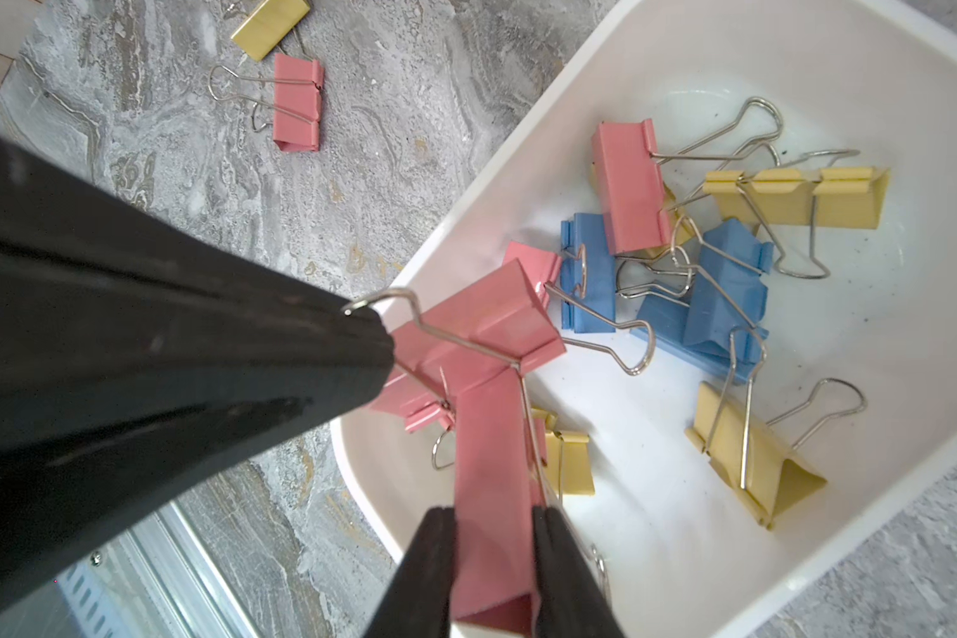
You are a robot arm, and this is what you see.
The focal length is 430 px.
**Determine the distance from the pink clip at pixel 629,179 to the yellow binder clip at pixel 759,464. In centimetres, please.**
About 11.2 centimetres

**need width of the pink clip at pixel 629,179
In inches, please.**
About 1.1 inches

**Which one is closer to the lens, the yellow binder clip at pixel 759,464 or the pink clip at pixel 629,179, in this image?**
The yellow binder clip

